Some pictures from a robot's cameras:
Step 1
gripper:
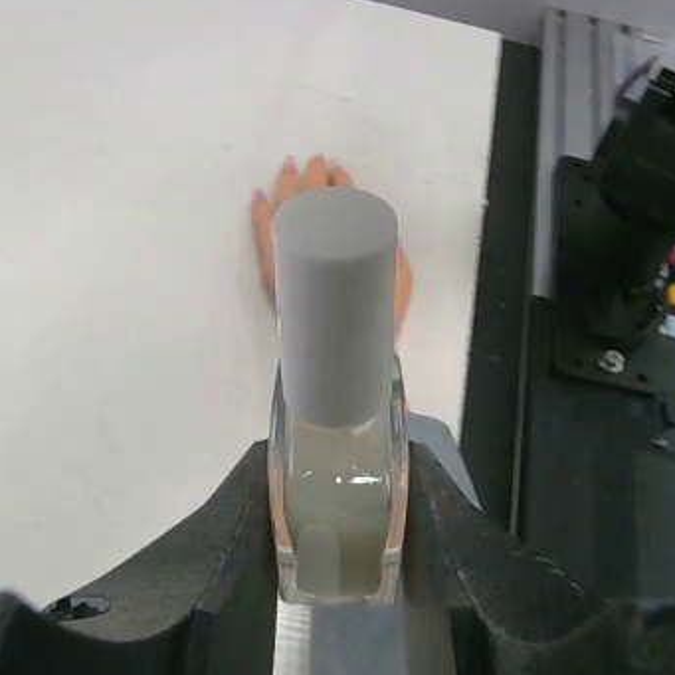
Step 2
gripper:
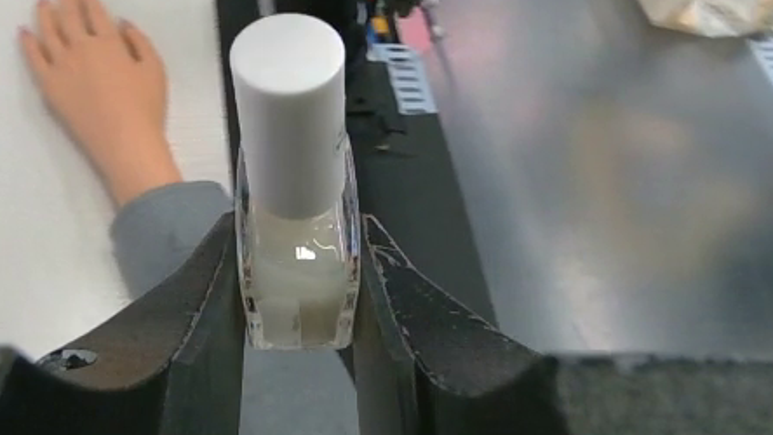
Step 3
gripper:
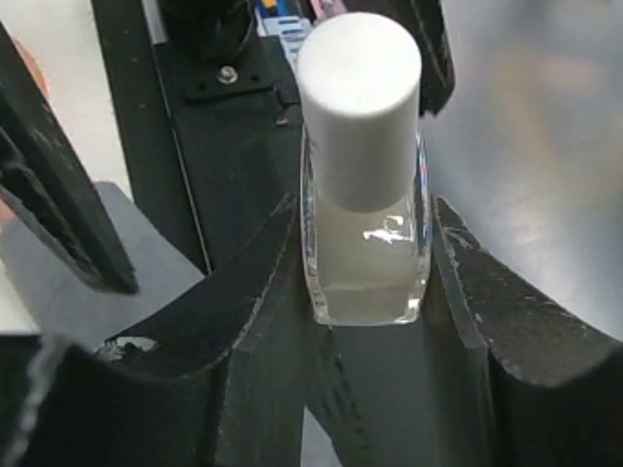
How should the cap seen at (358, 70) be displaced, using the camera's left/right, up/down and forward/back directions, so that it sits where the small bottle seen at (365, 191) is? 1 mm right, then 16 mm down, then 16 mm forward
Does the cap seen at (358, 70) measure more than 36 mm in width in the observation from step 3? No
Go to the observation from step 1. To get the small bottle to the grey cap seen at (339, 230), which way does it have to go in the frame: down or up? Up
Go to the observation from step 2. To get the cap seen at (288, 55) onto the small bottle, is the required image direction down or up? Down
